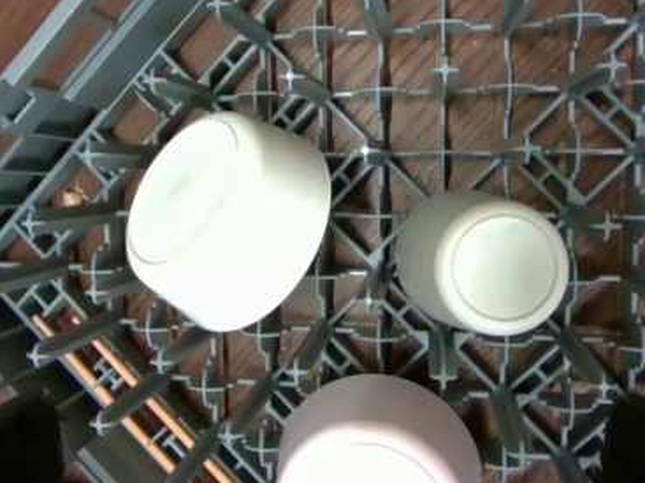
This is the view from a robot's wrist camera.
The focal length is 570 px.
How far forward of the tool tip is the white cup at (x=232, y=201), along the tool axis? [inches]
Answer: 6.7 in
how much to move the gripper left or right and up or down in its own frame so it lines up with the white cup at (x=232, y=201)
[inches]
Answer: 1.8 in left; 1.3 in down
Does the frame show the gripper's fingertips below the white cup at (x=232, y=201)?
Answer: yes
